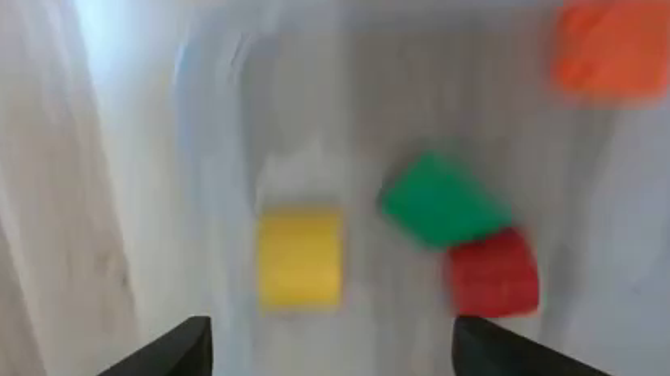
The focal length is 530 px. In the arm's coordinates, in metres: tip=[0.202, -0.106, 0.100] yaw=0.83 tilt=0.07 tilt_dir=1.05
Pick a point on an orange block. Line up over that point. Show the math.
Orange block: pixel (617, 39)
Where the gripper would land: (294, 223)
Error right in the image ~ 0.096 m
Error up in the image ~ 0.063 m
Image right, in the arm's axes = (cos(yaw), sin(yaw)) = (cos(0.83), sin(0.83)) = (0.675, 0.738)
Image up, in the arm's axes = (-sin(yaw), cos(yaw)) = (-0.738, 0.675)
Move = error right * image right + error up * image up = 0.096 * (0.675, 0.738) + 0.063 * (-0.738, 0.675) = (0.018, 0.113) m
Target = tip + move = (0.202, -0.106) + (0.018, 0.113) = (0.220, 0.007) m
Length of the move = sqrt(0.018**2 + 0.113**2) = 0.114 m
Lined up before moving (within 0.02 m)? 0.114 >= 0.02, so no
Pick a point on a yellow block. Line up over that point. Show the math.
Yellow block: pixel (300, 258)
Where the gripper would land: (294, 223)
Error right in the image ~ 0.002 m
Error up in the image ~ -0.012 m
Image right, in the arm's axes = (cos(yaw), sin(yaw)) = (cos(0.83), sin(0.83)) = (0.675, 0.738)
Image up, in the arm's axes = (-sin(yaw), cos(yaw)) = (-0.738, 0.675)
Move = error right * image right + error up * image up = 0.002 * (0.675, 0.738) + (-0.012) * (-0.738, 0.675) = (0.010, -0.007) m
Target = tip + move = (0.202, -0.106) + (0.010, -0.007) = (0.212, -0.113) m
Length of the move = sqrt(0.010**2 + (-0.007)**2) = 0.012 m
Lined up before moving (within 0.02 m)? 0.012 < 0.02, so yes
